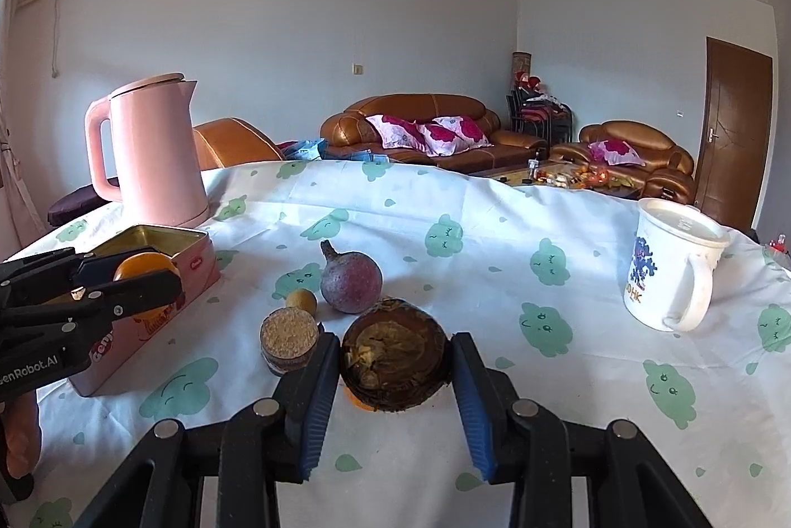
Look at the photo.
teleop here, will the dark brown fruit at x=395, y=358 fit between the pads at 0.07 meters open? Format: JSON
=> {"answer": true}
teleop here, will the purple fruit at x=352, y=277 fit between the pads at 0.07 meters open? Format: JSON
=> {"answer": true}
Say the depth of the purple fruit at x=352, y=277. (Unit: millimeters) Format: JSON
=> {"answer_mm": 256}
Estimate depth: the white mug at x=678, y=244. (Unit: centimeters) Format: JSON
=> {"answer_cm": 20.0}
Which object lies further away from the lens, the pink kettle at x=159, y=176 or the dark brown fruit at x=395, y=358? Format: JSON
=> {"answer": "pink kettle"}
